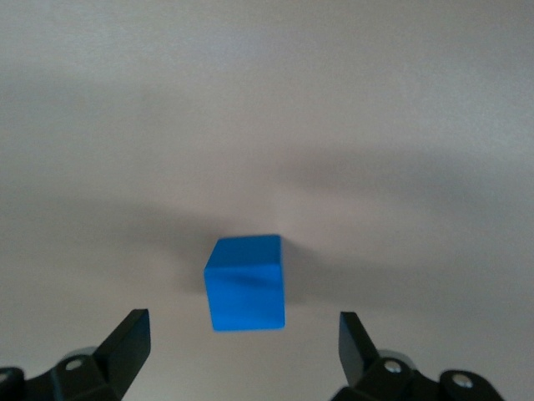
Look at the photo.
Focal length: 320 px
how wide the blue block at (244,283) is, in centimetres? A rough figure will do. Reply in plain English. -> The blue block at (244,283): about 5cm.
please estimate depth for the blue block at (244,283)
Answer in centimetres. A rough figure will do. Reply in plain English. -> 21cm from the camera.
